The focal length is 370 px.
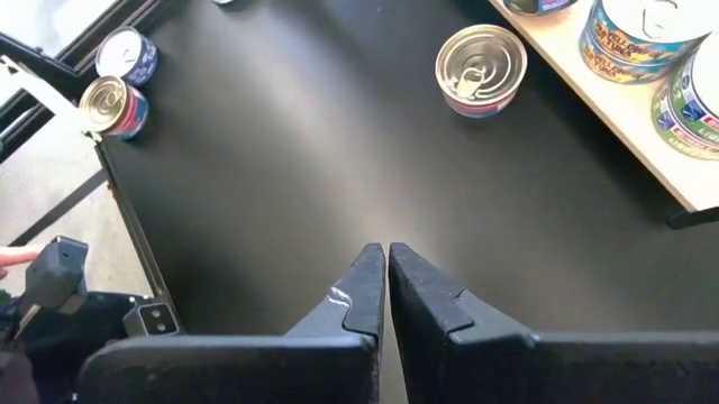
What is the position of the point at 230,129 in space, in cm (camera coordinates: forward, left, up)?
(49.4, 17.1, 9.9)

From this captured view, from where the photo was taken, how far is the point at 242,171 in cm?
47.5

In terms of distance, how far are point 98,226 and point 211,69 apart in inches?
55.52

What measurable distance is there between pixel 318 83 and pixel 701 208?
15.71 inches

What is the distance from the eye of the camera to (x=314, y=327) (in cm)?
6.0

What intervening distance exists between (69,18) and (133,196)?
0.349 m

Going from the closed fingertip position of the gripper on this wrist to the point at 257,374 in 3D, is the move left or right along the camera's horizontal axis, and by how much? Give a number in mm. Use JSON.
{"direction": "left", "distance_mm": 20}

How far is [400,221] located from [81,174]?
1.828 m

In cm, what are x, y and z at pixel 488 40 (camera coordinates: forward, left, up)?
(36.1, -13.0, 16.0)

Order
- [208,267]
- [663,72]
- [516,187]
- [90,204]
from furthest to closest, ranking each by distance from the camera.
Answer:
[90,204] > [208,267] > [516,187] > [663,72]

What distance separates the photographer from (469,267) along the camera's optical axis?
1.206 feet

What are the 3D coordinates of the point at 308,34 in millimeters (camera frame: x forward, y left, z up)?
(484, 65, 224)

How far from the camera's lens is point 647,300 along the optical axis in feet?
1.041

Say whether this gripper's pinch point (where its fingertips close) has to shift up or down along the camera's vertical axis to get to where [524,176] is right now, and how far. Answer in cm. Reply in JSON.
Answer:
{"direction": "up", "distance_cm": 4.4}

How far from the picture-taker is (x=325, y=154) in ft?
1.451

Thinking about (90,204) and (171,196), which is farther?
(90,204)

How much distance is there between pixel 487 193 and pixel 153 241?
0.435 meters

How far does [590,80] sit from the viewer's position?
32.6 cm

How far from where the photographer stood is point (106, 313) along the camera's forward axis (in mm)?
417

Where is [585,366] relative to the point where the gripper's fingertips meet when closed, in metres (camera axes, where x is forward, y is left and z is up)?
(-0.074, -0.011, 0.003)

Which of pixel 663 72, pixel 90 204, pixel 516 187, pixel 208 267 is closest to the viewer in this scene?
pixel 663 72

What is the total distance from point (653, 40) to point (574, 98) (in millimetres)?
108

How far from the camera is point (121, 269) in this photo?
1.474 meters

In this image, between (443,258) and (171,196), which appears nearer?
(443,258)

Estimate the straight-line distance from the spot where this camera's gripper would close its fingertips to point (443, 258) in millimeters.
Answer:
282

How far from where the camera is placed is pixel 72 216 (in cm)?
162.7

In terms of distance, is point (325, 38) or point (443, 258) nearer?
point (443, 258)
